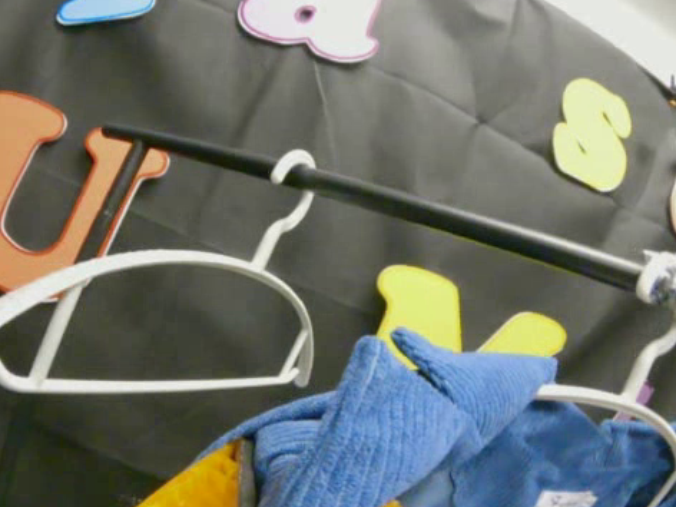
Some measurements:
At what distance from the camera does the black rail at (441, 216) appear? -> Roughly 24.6cm.
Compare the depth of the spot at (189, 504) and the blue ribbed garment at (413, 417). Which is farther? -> It's the blue ribbed garment at (413, 417).
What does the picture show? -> White hangers on a black rail, one beside a blue ribbed garment, in front of a dark backdrop with colorful letters.
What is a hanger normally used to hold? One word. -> Clothes
